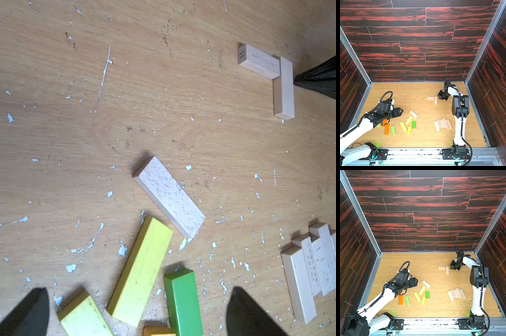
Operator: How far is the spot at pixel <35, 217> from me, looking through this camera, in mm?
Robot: 187
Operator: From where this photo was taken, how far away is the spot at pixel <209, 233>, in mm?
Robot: 298
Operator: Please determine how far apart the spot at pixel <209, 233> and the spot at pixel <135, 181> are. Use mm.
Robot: 114
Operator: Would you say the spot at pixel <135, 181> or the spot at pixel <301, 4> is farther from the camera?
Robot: spot at pixel <301, 4>
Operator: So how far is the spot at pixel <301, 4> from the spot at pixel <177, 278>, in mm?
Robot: 532
